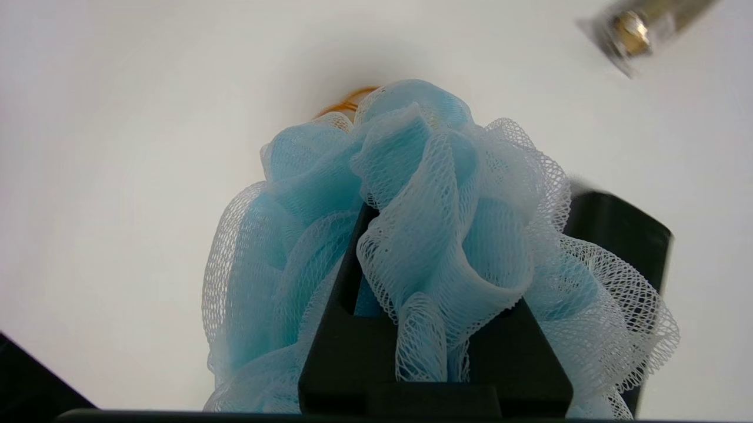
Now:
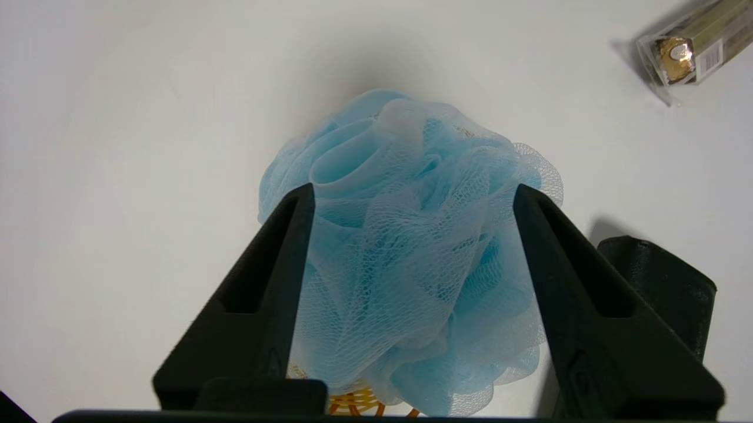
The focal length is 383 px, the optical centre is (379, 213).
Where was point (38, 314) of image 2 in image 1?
[59, 285]
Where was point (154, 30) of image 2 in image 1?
[154, 23]
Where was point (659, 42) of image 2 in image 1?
[616, 19]
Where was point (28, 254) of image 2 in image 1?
[47, 231]
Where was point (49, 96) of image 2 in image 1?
[58, 86]
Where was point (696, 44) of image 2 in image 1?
[649, 20]
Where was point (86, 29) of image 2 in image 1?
[90, 23]
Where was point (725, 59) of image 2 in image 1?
[676, 32]
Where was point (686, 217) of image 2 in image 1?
[647, 176]
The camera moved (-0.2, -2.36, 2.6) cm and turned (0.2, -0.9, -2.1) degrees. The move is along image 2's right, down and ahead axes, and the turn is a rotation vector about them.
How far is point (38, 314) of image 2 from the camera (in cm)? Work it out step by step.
Same point in image 1: (59, 285)
Lens distortion: small
Without the rotation = (59, 285) rotated by (-0.2, 0.9, 2.1) degrees = (66, 274)
Shift in y = 274 - 314 = -40 px
Pixels from centre = 274 - 213 = 61 px
Depth = (focal length * move down - pixels from centre * move ahead) / shift = (383 * (-2.36) - 61 * 2.6) / (-40) = (-903.88 - 158.6) / (-40) = -1062.48 / (-40) = 26.6 cm
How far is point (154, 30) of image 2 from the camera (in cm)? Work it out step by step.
Same point in image 1: (154, 23)
Lens distortion: small
Without the rotation = (154, 23) rotated by (-0.2, 0.9, 2.1) degrees = (169, 18)
Shift in x = 169 - 154 = 15 px
Pixels from centre = 169 - 379 = -210 px
Depth = (focal length * move right - pixels from centre * move ahead) / shift = (383 * (-0.2) - (-210) * 2.6) / 15 = (-76.6 - (-546)) / 15 = 469.4 / 15 = 31.3 cm
